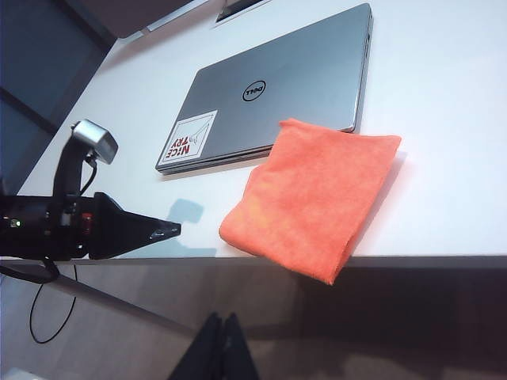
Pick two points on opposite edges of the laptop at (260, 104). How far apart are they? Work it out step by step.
Real size ≈ 32.8 cm
Edges: (166, 142), (367, 63)
Size in pixels = √((367 − 166)² + (142 − 63)²) = 216 px
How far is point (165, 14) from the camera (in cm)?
100.2
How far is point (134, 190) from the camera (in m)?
0.600
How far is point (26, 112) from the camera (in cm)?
286.0
